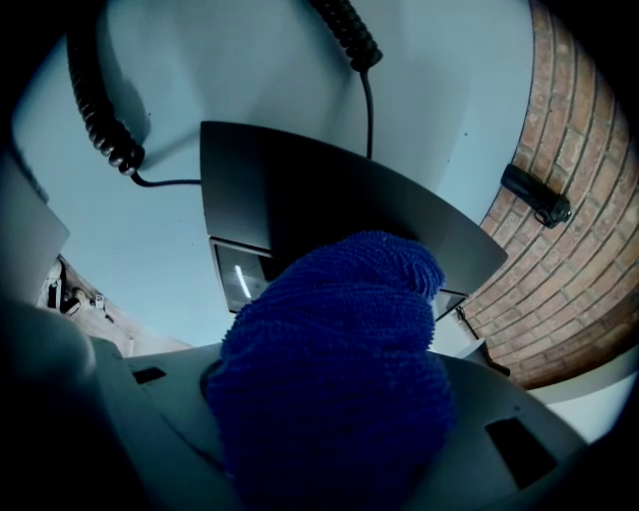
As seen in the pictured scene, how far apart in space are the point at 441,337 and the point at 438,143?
0.754m

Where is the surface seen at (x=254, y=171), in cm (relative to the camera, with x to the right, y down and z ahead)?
(-3.4, -4.4, 6.9)

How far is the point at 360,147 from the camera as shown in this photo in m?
0.084

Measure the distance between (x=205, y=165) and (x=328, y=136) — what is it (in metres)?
0.070

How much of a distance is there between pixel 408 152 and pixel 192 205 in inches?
6.23

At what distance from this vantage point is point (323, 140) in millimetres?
73

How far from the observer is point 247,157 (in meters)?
0.064

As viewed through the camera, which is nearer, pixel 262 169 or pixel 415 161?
pixel 262 169

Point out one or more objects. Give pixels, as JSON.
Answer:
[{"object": "blue cloth", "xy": [340, 339]}]

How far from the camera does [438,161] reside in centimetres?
11.6

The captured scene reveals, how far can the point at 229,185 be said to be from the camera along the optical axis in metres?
0.073

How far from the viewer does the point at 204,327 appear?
0.499 feet

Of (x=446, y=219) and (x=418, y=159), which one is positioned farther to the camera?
(x=418, y=159)

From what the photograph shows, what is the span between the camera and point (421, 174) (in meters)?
0.120

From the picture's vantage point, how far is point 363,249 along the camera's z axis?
3.13 inches

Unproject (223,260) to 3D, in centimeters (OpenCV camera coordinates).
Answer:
(-7.3, 0.5, 10.3)

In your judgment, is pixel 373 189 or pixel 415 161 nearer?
pixel 373 189

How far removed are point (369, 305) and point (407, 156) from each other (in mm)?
122
